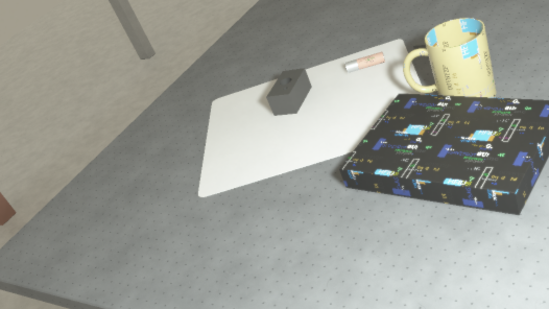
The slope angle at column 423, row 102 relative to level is 0°.
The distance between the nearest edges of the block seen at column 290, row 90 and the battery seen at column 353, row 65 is 0.064 meters.
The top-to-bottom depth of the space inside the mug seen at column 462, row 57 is 0.094 meters.
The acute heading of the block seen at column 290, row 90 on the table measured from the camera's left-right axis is 68°.
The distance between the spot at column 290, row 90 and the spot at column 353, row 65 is 0.124 meters.
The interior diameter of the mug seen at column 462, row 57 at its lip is 0.076 meters.
